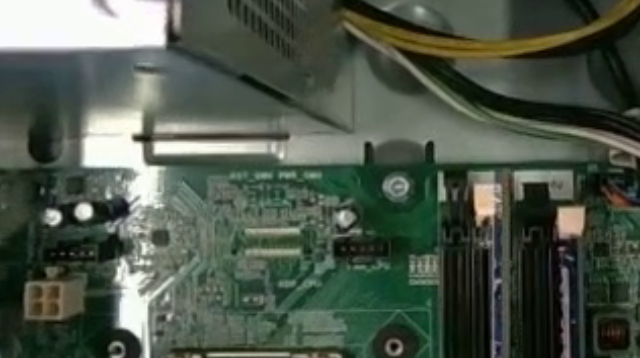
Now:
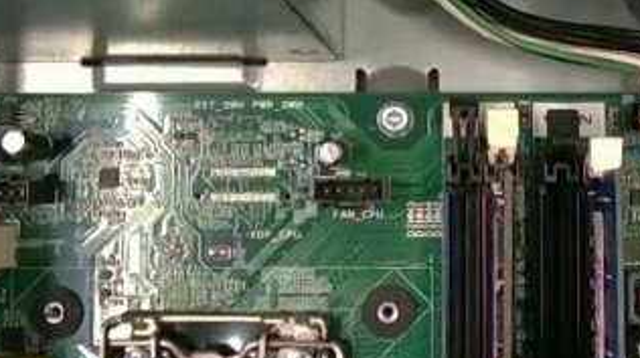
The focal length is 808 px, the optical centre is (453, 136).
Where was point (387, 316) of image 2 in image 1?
[394, 350]
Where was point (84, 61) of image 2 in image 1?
[134, 137]
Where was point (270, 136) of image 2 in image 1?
[294, 202]
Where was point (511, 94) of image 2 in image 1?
[495, 163]
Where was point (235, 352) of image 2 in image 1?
out of view
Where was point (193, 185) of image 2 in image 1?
[231, 243]
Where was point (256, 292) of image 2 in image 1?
[284, 331]
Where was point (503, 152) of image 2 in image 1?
[487, 219]
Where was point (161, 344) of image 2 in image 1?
out of view
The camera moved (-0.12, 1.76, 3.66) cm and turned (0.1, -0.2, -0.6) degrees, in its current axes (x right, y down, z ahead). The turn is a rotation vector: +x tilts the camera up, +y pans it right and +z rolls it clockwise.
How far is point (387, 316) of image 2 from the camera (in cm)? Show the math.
In image 1: (394, 350)
Lens distortion: small
Corrected for the turn = (394, 350) rotated by (-0.1, 0.2, 0.6) degrees = (395, 351)
Disparity in y = 351 − 316 = 35 px
Pixels from centre = 351 − 136 = 215 px
Depth = (focal length × move down − pixels from centre × move ahead) ÷ disparity = (808 × 1.76 − 215 × 3.66) ÷ 35 = (1422.08 − 786.9) ÷ 35 = 635.18 ÷ 35 = 18.1 cm
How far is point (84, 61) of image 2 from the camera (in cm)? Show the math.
In image 1: (134, 137)
Lens distortion: small
Corrected for the turn = (134, 137) rotated by (-0.1, 0.2, 0.6) degrees = (137, 135)
Disparity in y = 135 − 61 = 74 px
Pixels from centre = 135 − 136 = -1 px
Depth = (focal length × move down − pixels from centre × move ahead) ÷ disparity = (808 × 1.76 − (-1) × 3.66) ÷ 74 = (1422.08 − (-3.66)) ÷ 74 = 1425.74 ÷ 74 = 19.3 cm
